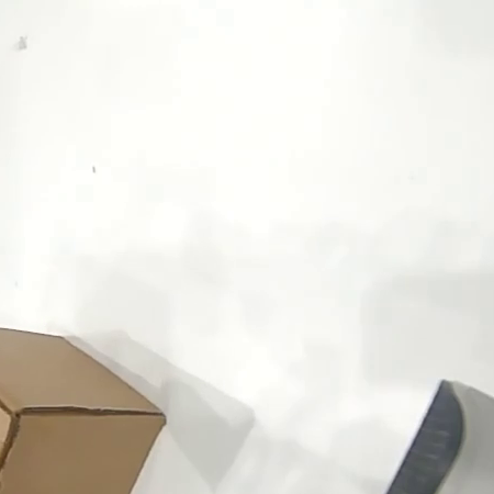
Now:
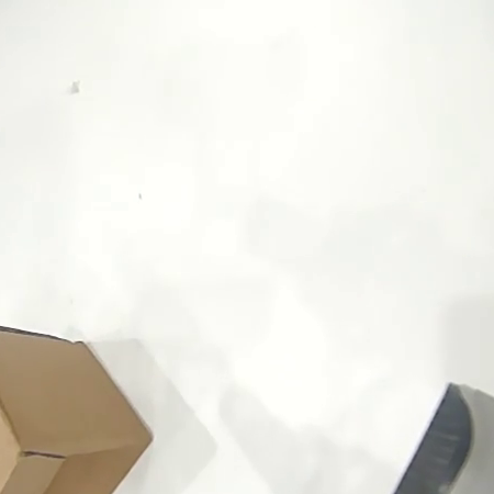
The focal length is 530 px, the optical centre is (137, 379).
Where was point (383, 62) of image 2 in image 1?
[381, 35]
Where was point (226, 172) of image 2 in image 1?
[201, 150]
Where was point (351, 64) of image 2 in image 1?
[345, 36]
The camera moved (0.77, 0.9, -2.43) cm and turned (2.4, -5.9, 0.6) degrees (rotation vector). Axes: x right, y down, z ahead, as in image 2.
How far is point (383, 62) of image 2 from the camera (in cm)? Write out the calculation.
In image 1: (381, 35)
Lens distortion: small
With the camera's turn undone = (381, 35) rotated by (-2.4, 5.9, -0.6) degrees = (439, 45)
Disparity in x = 439 - 383 = 56 px
Pixels from centre = 439 - 137 = 302 px
Depth = (focal length * move right - pixels from centre * move ahead) / disparity = (530 * 0.77 - 302 * (-2.43)) / 56 = (408.1 - (-733.86)) / 56 = 1141.96 / 56 = 20.4 cm
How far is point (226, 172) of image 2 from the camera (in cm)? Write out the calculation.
In image 1: (201, 150)
Lens distortion: small
With the camera's turn undone = (201, 150) rotated by (-2.4, 5.9, -0.6) degrees = (253, 171)
Disparity in x = 253 - 226 = 27 px
Pixels from centre = 253 - 137 = 116 px
Depth = (focal length * move right - pixels from centre * move ahead) / disparity = (530 * 0.77 - 116 * (-2.43)) / 27 = (408.1 - (-281.88)) / 27 = 689.98 / 27 = 25.6 cm
